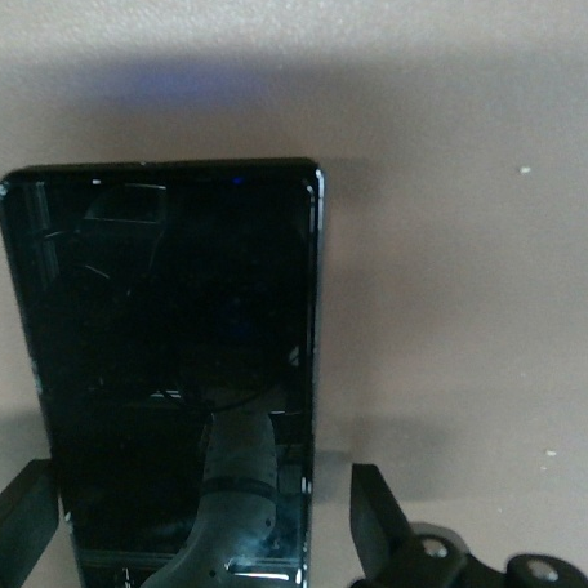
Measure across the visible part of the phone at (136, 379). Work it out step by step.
Physical size ≈ 6.7 cm
Opposite edges: (36, 379), (315, 379)
Size in pixels = 315 - 36 = 279 px
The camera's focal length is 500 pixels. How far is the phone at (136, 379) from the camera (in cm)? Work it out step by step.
Depth = focal length · physical size / size in pixels = 500 · 6.7 / 279 = 12.0 cm
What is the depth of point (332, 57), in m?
0.103
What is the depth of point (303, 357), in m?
0.116
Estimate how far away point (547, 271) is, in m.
0.122
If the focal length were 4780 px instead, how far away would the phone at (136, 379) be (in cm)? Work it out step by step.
Depth = focal length · physical size / size in pixels = 4780 · 6.7 / 279 = 114.8 cm
